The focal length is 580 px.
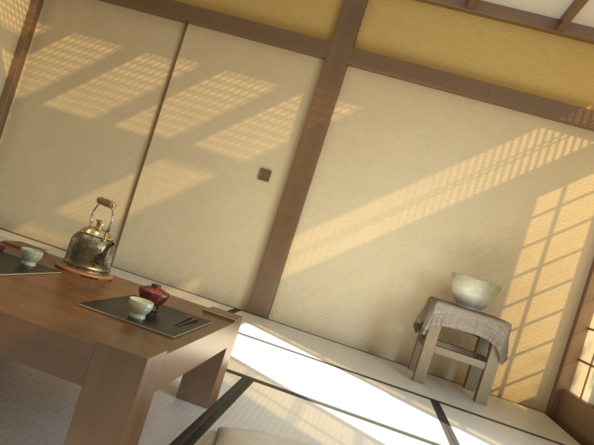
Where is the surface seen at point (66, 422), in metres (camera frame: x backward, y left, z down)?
(-1.67, 0.67, 0.58)

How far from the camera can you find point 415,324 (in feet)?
15.0

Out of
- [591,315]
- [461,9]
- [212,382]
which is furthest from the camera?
[461,9]

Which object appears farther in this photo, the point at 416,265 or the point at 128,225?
the point at 128,225

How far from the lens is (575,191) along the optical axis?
463 cm

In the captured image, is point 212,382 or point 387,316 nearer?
point 212,382

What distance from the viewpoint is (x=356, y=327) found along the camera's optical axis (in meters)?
4.77

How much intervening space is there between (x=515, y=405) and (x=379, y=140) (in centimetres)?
232

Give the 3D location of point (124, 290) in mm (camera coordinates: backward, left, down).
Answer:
(-2124, 632, 248)

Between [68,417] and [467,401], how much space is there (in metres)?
2.95

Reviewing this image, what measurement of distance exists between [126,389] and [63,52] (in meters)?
4.75

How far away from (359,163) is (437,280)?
115 centimetres

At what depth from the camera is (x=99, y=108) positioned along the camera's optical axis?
5.21m

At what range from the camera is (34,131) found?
527 cm

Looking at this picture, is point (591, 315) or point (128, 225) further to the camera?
point (128, 225)

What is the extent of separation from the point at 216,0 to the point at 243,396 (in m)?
3.80

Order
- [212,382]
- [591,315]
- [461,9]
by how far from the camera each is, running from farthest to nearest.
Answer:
[461,9] → [591,315] → [212,382]

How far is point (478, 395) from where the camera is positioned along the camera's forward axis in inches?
157

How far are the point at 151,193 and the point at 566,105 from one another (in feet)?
11.4

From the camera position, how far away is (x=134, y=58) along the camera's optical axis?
205 inches

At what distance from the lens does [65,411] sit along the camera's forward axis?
1.74 meters

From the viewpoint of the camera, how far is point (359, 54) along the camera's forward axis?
4845 millimetres

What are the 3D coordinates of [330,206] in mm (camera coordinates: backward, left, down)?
(-4861, -276, -136)
